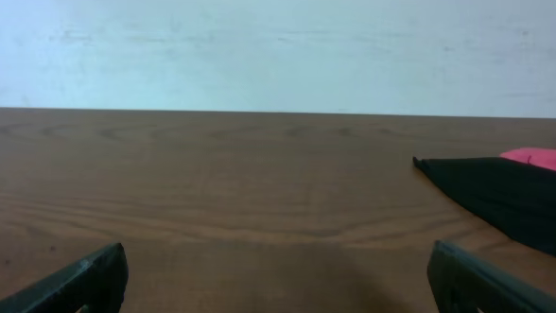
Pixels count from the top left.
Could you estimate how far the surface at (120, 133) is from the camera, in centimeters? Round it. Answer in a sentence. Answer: That's 53 cm.
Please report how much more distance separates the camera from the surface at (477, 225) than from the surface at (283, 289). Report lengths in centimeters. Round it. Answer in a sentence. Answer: The surface at (477, 225) sits 7 cm further back.
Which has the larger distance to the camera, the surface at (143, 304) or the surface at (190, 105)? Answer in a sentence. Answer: My answer is the surface at (190, 105).
